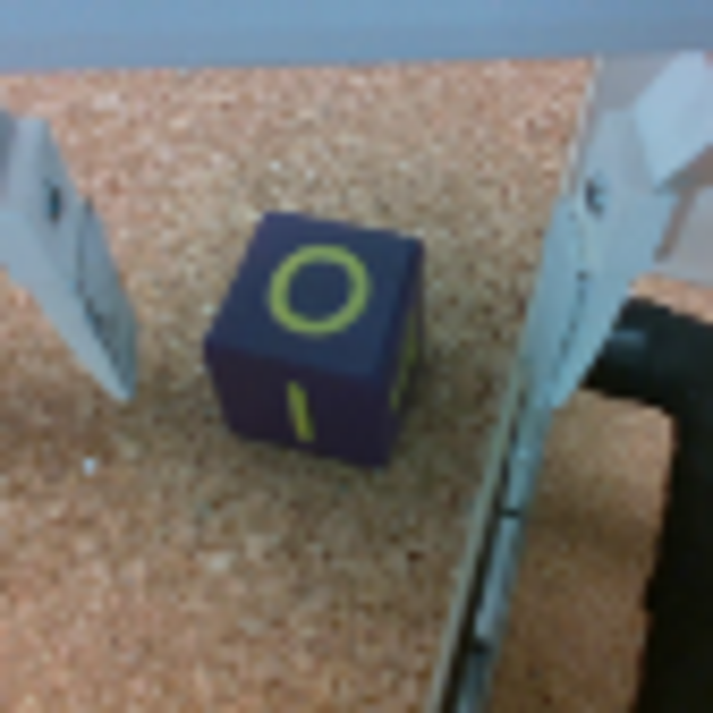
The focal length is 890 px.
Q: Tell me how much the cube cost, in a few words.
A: Can't tell from the photo.
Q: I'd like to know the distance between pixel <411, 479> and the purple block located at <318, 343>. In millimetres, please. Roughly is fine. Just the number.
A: 40
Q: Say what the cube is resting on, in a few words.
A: A speckled tan, cork-like surface.
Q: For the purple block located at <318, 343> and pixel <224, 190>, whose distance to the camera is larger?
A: pixel <224, 190>
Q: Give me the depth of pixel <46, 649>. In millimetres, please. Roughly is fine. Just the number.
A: 168
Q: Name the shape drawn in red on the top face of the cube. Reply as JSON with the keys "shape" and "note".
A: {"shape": "ring", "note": "The ring on the top face is yellow-green, not red."}
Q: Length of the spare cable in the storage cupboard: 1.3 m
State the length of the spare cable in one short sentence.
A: The spare cable is 1.3 m long.
